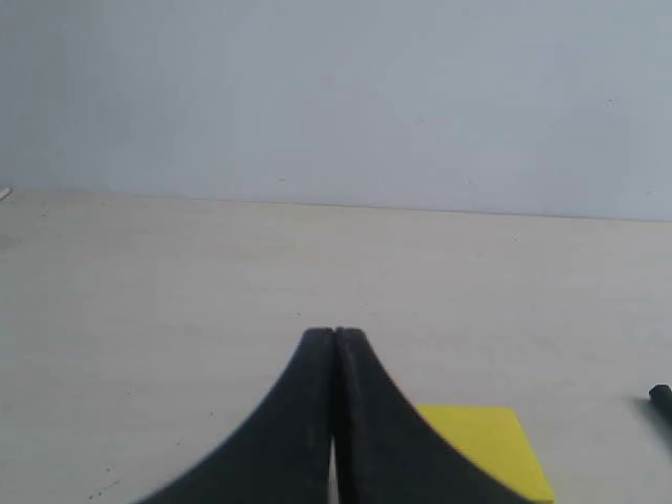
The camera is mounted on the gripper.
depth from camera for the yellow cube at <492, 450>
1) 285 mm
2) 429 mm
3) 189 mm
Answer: 1) 285 mm
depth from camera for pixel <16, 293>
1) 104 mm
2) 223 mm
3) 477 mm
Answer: 3) 477 mm
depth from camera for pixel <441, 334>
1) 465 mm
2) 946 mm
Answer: 1) 465 mm
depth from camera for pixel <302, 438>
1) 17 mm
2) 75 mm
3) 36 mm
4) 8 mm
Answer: 2) 75 mm
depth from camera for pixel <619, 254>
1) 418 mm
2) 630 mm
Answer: 2) 630 mm
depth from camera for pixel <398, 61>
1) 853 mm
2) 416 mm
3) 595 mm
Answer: 3) 595 mm
